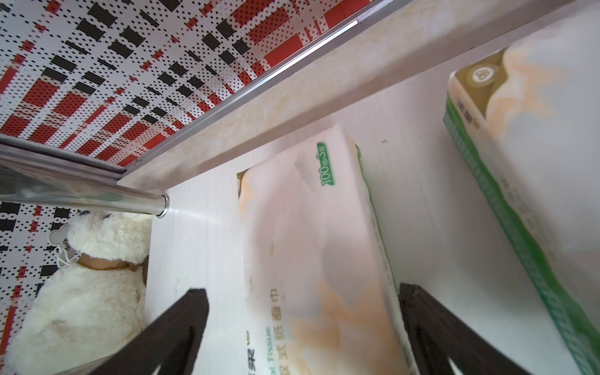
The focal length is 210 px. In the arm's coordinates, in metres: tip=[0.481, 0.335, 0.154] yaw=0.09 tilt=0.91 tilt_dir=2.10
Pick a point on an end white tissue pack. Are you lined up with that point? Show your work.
End white tissue pack: at (323, 323)
Spot straight below the gripper: (312, 301)
Gap right in the picture ≈ 0.005 m
Gap up in the picture ≈ -0.008 m
Picture right, in the arm's axes = (cos(yaw), sin(yaw)) = (cos(0.09), sin(0.09)) = (0.996, 0.090)
Picture up, in the arm's axes = (-sin(yaw), cos(yaw)) = (-0.090, 0.996)
Move = gap right · picture right + gap up · picture up = 0.005 · (0.996, 0.090) + (-0.008) · (-0.090, 0.996) = (0.006, -0.008) m
Target = tip + move = (0.481, 0.335) + (0.006, -0.008) = (0.487, 0.327) m
Length of the move = √(0.006² + (-0.008)²) = 0.010 m
Lined up (within 0.02 m)? 0.010 < 0.02, so yes
